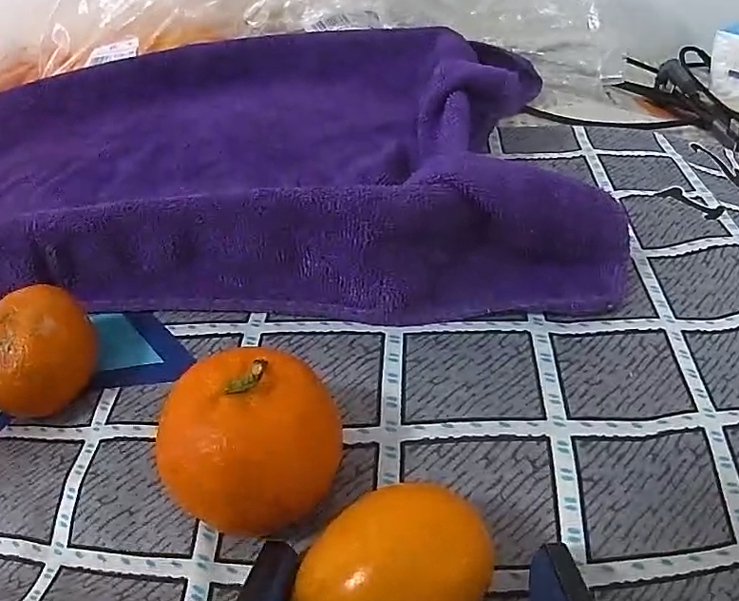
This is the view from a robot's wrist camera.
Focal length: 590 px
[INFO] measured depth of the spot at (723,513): 11.2 centimetres
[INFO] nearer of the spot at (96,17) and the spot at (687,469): The spot at (687,469)
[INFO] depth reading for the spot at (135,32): 39.1 centimetres
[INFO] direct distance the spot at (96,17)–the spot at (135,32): 5.5 centimetres
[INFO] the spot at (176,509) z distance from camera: 13.0 centimetres
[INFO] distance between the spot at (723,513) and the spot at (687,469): 1.5 centimetres
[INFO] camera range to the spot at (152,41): 37.9 centimetres
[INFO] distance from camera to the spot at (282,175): 24.3 centimetres
